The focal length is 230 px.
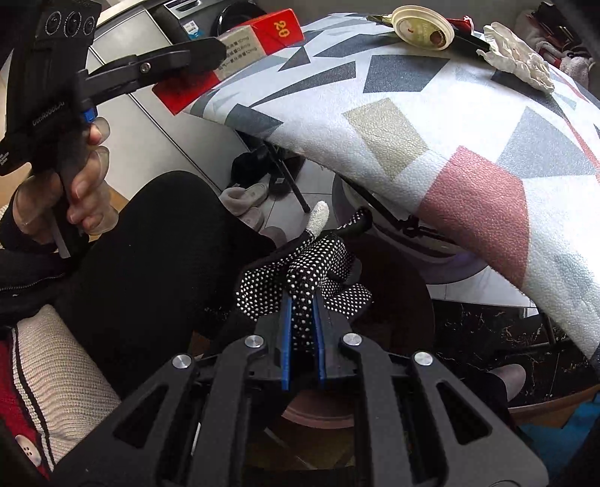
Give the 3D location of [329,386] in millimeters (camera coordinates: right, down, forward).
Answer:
(9, 47, 64)

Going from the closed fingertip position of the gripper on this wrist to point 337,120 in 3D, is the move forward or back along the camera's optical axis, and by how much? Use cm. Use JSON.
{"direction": "forward", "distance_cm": 5.2}

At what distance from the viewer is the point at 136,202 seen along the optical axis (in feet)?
0.739

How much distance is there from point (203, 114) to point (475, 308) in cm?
75.1

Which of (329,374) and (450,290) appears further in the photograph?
(450,290)

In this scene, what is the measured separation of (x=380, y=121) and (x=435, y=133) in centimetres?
4.7

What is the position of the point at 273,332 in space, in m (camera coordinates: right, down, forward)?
(-0.011, 0.038, 0.088)

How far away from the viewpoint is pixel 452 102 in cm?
14.9

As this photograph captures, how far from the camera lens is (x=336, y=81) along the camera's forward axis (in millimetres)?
217

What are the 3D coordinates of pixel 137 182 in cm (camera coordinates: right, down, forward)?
(-50.8, -17.9, 57.5)

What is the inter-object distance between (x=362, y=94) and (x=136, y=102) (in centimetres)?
70.4

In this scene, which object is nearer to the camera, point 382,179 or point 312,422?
point 382,179

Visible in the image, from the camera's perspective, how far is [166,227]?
24.2cm

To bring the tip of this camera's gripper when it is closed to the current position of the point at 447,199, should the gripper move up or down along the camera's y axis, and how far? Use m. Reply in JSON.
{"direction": "up", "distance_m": 0.062}

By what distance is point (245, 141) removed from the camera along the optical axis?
985 millimetres

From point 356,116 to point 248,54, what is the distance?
11.4 cm

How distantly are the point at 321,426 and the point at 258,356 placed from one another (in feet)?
0.730

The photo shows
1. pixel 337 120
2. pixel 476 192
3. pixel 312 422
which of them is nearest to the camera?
pixel 476 192

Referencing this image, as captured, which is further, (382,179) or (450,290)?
(450,290)

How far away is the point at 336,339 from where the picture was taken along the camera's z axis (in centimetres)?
8.1

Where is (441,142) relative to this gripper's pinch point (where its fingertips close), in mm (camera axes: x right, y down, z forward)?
(102, -108, 6)

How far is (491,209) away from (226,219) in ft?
1.074

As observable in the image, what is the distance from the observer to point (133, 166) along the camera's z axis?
0.549 metres

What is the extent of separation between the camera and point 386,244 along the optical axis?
291mm

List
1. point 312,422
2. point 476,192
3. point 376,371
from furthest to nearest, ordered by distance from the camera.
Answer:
point 312,422
point 476,192
point 376,371

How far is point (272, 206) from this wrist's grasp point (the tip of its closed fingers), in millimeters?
739

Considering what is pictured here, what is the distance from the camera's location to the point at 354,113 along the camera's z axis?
17.9 centimetres
